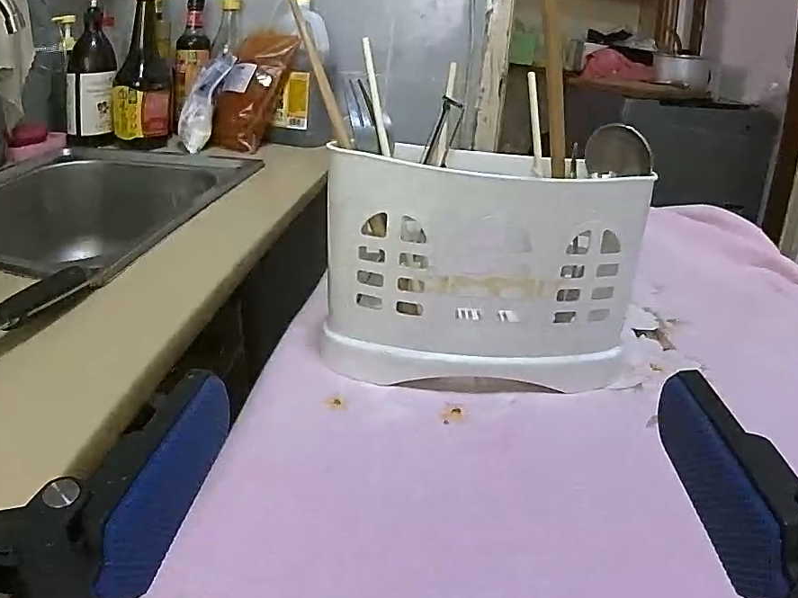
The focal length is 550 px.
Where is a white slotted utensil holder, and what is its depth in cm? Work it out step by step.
Position in the image: (487, 279)
Edges: (328, 252), (637, 263)
Size in pixels = sqrt((637 - 328)^2 + (263 - 252)^2) = 309 px
Actual size ≈ 17.3 cm
Depth = focal length * actual size / size in pixels = 550 * 17.3 / 309 = 30.8 cm
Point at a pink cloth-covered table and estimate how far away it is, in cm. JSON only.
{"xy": [525, 535], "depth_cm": 20.1}
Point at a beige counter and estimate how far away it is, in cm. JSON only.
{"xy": [13, 382], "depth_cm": 22.8}
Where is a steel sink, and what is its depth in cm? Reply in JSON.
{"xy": [94, 198], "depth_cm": 69.1}
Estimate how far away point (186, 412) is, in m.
0.093
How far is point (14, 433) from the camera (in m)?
0.194
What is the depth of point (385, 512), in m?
0.208
